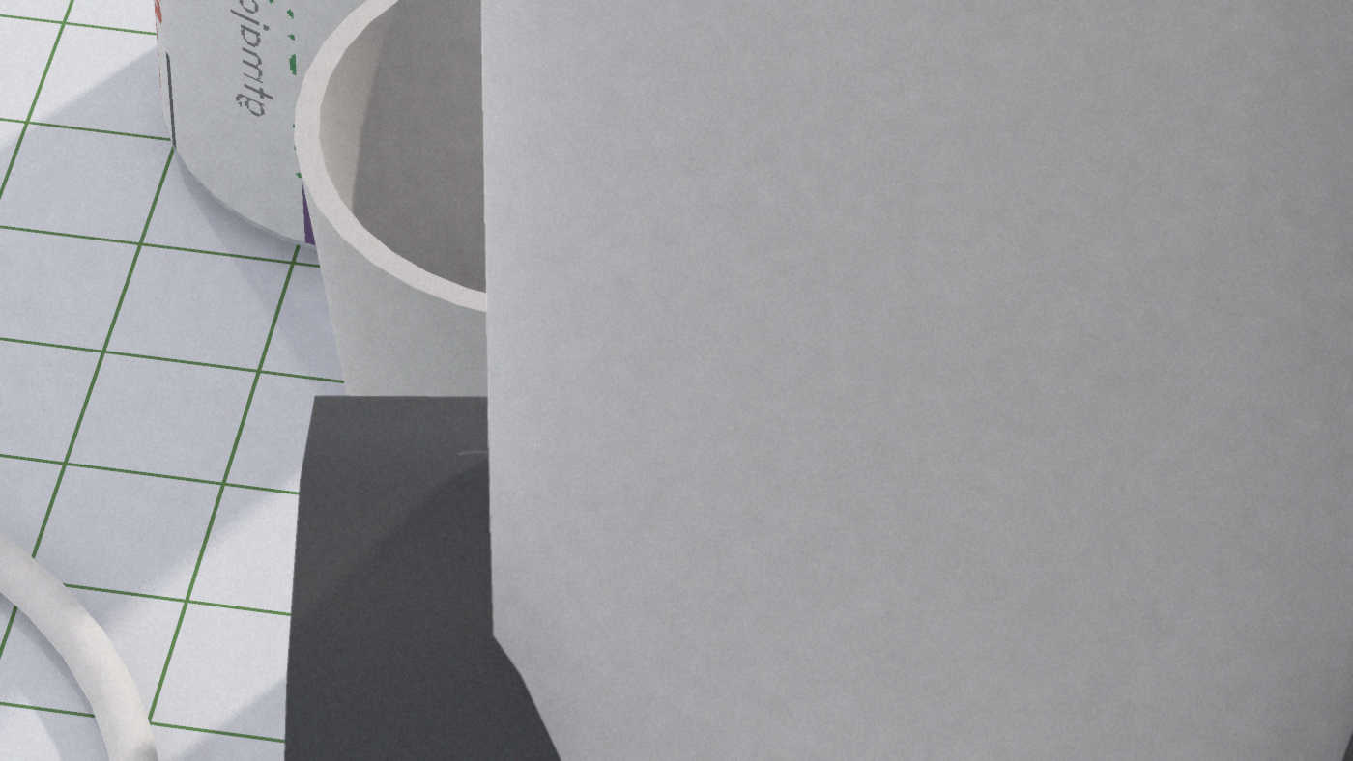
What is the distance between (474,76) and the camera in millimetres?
724

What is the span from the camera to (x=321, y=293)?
80.6 cm

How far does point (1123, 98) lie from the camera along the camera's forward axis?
444 millimetres

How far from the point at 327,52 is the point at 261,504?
95 millimetres

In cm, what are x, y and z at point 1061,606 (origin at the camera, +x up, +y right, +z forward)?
(-1.9, 3.2, 47.7)

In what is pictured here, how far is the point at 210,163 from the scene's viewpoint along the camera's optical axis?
2.654ft

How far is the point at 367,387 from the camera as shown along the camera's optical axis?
27.56 inches

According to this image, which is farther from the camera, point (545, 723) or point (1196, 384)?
point (545, 723)

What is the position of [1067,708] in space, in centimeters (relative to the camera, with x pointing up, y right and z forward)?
(-2.8, 3.3, 48.5)

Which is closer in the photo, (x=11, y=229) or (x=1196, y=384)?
(x=1196, y=384)

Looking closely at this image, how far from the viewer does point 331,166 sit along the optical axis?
701 mm

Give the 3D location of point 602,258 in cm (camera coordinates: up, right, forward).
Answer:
(1.0, -0.6, 46.9)

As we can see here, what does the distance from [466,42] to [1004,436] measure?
0.873 feet

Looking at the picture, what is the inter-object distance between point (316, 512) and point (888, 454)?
8.1cm

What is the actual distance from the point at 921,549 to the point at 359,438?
88mm

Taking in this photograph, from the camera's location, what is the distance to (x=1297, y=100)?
45.2 centimetres

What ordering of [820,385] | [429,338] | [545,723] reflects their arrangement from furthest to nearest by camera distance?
[429,338], [545,723], [820,385]

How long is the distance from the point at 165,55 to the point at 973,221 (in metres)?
0.373

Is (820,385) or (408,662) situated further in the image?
(408,662)

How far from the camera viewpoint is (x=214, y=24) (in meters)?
0.788

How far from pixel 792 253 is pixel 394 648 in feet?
0.261

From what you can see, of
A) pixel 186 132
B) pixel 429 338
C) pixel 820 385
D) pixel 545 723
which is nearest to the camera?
pixel 820 385

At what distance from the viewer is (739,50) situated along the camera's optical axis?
446mm
